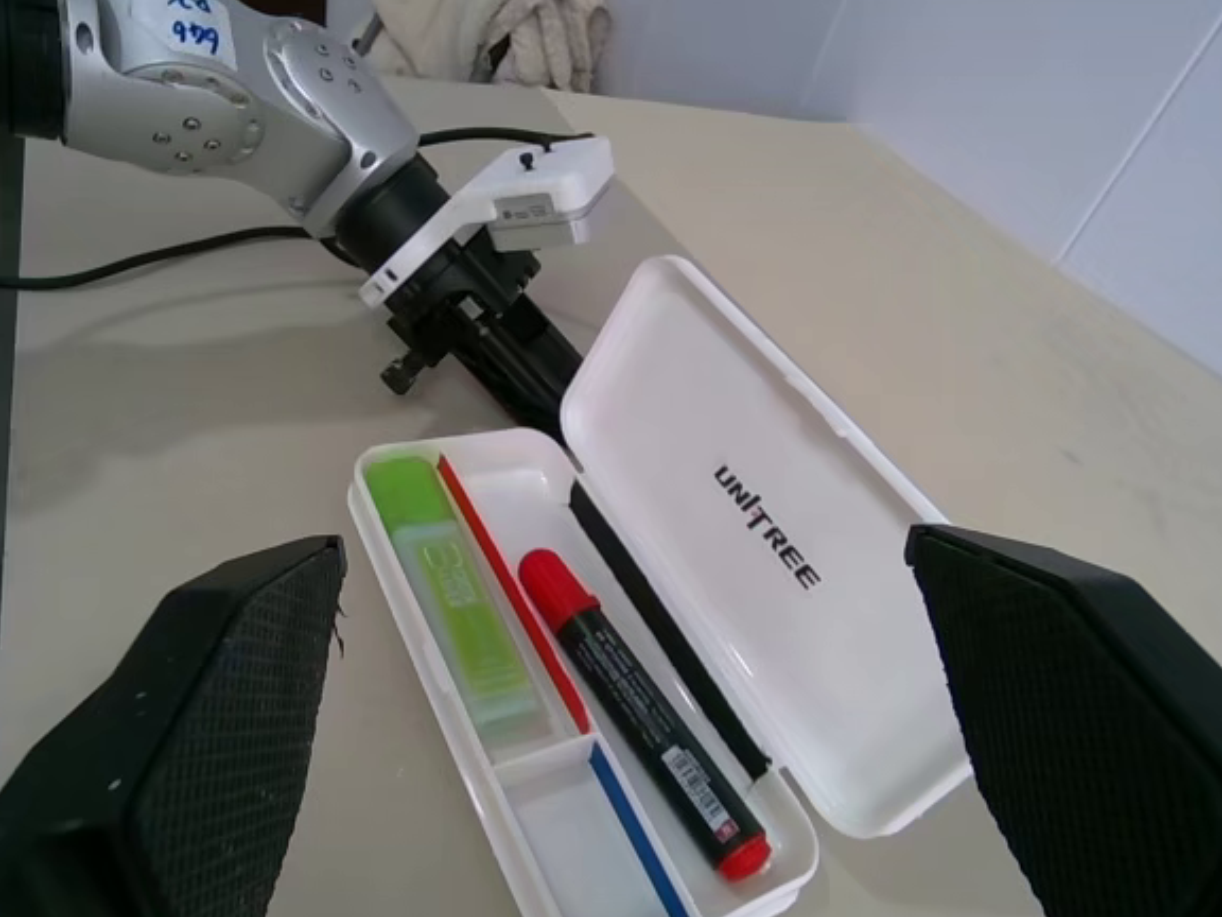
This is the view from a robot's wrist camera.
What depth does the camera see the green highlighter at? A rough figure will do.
The camera is separated from the green highlighter by 11 inches.
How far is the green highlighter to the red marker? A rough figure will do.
Measured in 3D, the distance from the green highlighter to the red marker is 3 inches.
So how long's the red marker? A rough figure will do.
The length of the red marker is about 5 inches.
